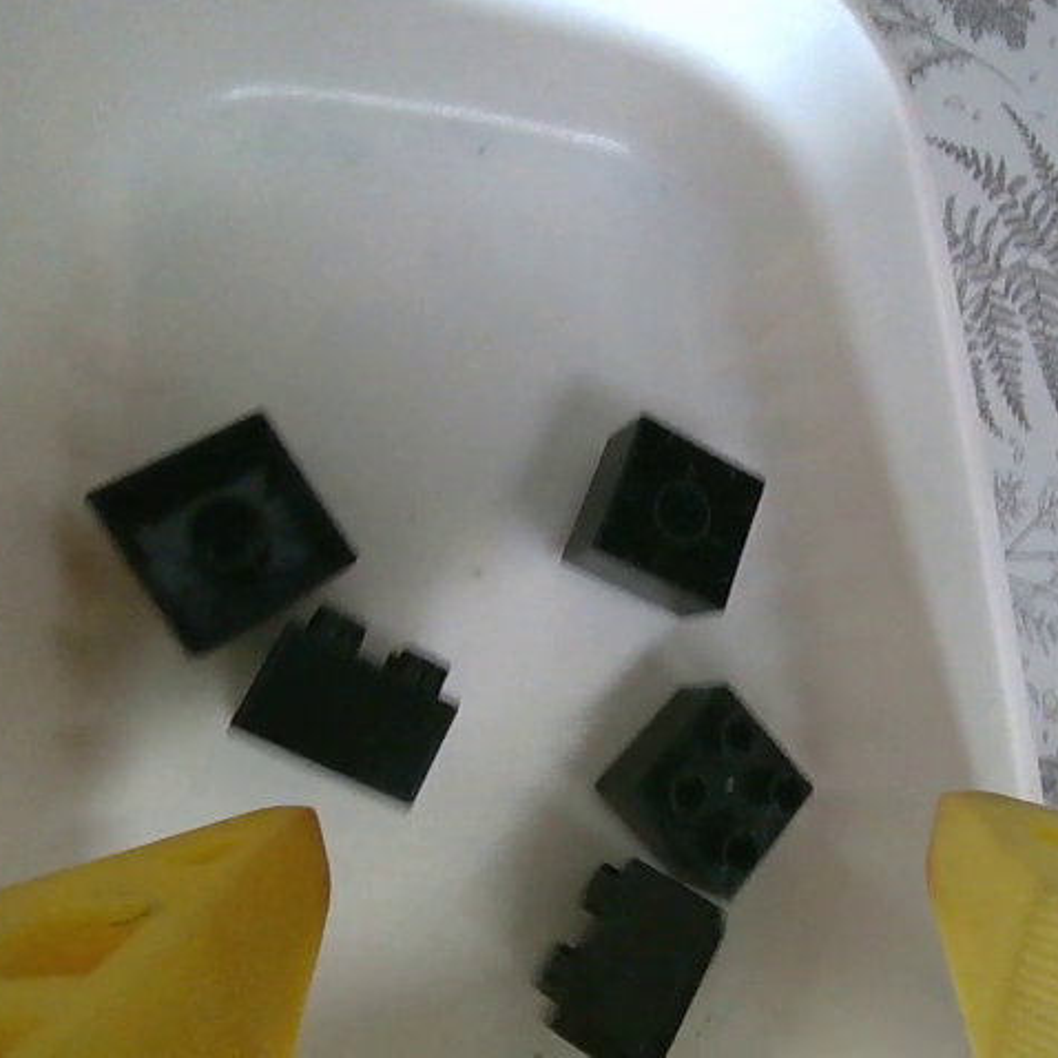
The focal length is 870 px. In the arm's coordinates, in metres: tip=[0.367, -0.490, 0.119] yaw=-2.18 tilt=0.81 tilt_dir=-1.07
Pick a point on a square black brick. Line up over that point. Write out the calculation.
Square black brick: pixel (222, 527)
Spot straight below the gripper: (443, 805)
Gap right in the picture ≈ -0.045 m
Gap up in the picture ≈ 0.047 m
Picture right, in the arm's axes = (cos(yaw), sin(yaw)) = (cos(-2.18), sin(-2.18)) = (-0.572, -0.820)
Picture up, in the arm's axes = (-sin(yaw), cos(yaw)) = (0.820, -0.572)
Move = gap right · picture right + gap up · picture up = -0.045 · (-0.572, -0.820) + 0.047 · (0.820, -0.572) = (0.064, 0.010) m
Target = tip + move = (0.367, -0.490) + (0.064, 0.010) = (0.431, -0.480) m
Distance to move = √(0.064² + 0.010²) = 0.065 m
Already lined up (within 0.02 m)? 0.065 ≥ 0.02, so no
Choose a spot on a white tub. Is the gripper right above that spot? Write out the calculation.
White tub: pixel (459, 233)
Spot straight below the gripper: (443, 805)
Gap right in the picture ≈ -0.002 m
Gap up in the picture ≈ 0.124 m
Picture right, in the arm's axes = (cos(yaw), sin(yaw)) = (cos(-2.18), sin(-2.18)) = (-0.572, -0.820)
Picture up, in the arm's axes = (-sin(yaw), cos(yaw)) = (0.820, -0.572)
Move = gap right · picture right + gap up · picture up = -0.002 · (-0.572, -0.820) + 0.124 · (0.820, -0.572) = (0.103, -0.069) m
Target = tip + move = (0.367, -0.490) + (0.103, -0.069) = (0.470, -0.559) m
Distance to move = √(0.103² + (-0.069)²) = 0.124 m
Lined up (within 0.02 m)? 0.124 ≥ 0.02, so no
